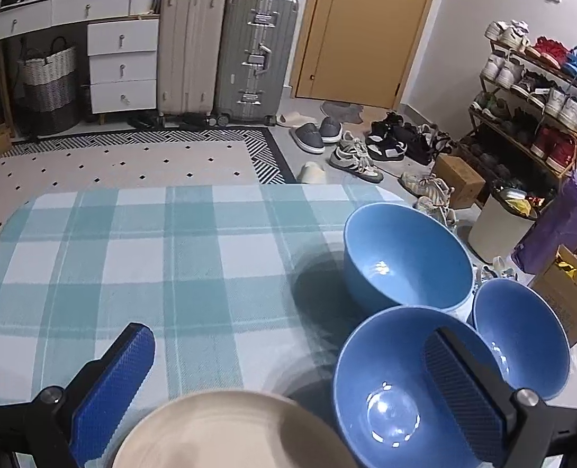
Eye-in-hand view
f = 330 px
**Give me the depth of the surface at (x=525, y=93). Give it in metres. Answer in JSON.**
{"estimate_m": 1.32}

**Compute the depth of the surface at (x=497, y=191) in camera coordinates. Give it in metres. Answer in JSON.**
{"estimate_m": 1.32}

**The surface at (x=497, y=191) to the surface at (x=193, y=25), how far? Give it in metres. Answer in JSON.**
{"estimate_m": 1.81}

